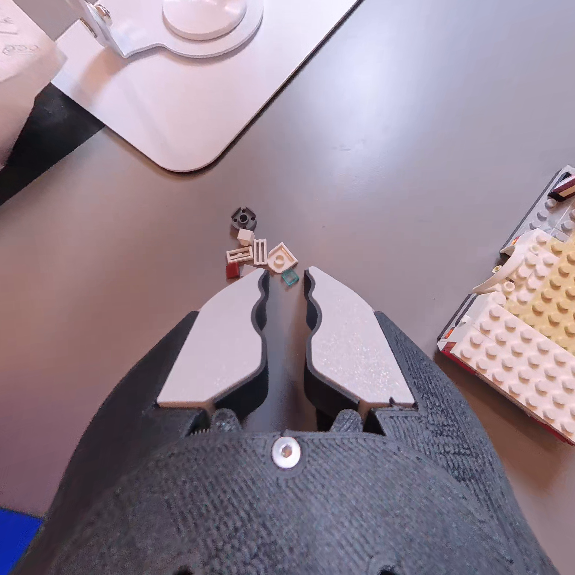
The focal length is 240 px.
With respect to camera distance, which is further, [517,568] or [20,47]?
[20,47]

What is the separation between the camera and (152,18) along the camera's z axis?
7.08 inches

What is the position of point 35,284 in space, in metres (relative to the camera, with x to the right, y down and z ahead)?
(-0.164, -0.002, 0.157)

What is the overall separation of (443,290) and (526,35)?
0.625 feet

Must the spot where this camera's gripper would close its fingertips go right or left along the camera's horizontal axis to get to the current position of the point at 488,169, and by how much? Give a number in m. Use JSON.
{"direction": "right", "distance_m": 0.126}

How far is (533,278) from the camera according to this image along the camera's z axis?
4.70 inches

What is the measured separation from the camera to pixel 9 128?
0.500ft

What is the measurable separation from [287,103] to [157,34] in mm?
110

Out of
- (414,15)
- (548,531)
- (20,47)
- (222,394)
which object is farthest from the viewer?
(414,15)

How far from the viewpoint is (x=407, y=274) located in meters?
0.143

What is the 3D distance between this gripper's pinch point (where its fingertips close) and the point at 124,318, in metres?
0.105

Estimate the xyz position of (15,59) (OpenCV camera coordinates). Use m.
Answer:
(-0.154, -0.129, 0.137)

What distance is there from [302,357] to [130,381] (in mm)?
90

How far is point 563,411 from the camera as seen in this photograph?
0.346 feet

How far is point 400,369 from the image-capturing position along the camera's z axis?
0.072m

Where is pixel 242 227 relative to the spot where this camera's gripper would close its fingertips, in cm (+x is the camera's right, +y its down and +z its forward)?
(-2.8, -2.8, 0.8)

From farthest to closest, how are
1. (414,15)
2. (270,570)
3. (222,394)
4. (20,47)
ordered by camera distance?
(414,15), (20,47), (222,394), (270,570)

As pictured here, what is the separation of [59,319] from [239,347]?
14.7 cm

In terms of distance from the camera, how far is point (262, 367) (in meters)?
0.072

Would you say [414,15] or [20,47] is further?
[414,15]

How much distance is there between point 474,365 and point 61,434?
224 mm

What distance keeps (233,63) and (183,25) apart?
0.138 feet

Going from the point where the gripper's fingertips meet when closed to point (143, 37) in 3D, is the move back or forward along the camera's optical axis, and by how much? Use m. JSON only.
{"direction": "forward", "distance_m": 0.033}

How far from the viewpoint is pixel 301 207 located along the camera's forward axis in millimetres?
155

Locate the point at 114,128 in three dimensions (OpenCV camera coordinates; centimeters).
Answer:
(-12.2, -11.2, 17.0)

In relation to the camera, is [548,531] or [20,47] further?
[20,47]

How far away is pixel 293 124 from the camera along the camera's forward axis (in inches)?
6.54
